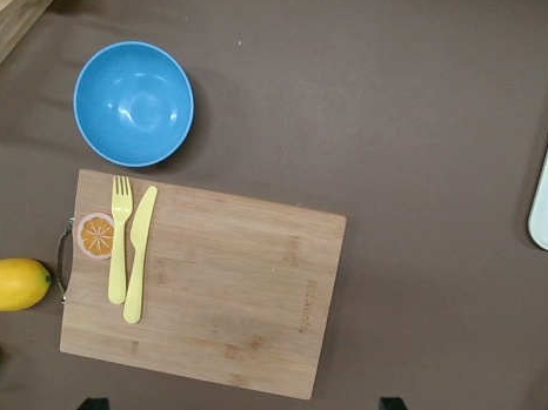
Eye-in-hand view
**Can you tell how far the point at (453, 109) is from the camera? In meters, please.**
About 0.545 m

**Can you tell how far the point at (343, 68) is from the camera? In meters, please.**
About 0.549 m

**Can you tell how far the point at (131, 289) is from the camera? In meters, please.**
About 0.558 m

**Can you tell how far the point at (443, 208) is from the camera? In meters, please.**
About 0.551 m

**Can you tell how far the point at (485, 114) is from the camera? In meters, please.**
About 0.544 m

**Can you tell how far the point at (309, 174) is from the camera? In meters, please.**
About 0.557 m

